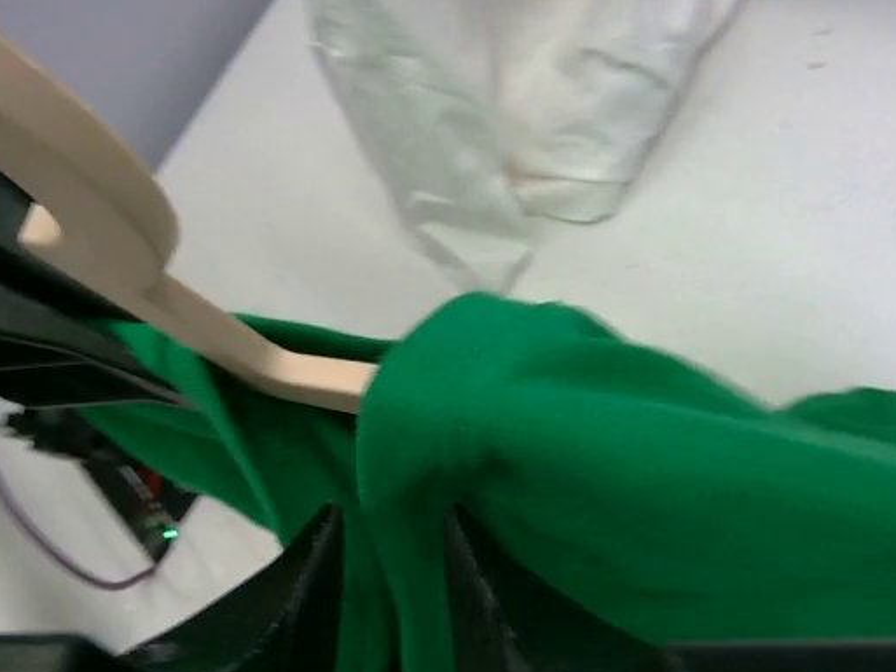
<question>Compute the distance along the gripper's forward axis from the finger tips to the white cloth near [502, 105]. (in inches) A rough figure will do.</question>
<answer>17 inches</answer>
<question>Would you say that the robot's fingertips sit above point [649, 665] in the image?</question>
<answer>yes</answer>
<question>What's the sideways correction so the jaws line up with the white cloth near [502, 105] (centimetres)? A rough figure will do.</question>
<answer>8 centimetres right</answer>
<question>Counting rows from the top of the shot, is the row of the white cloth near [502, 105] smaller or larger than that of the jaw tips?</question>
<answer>smaller</answer>
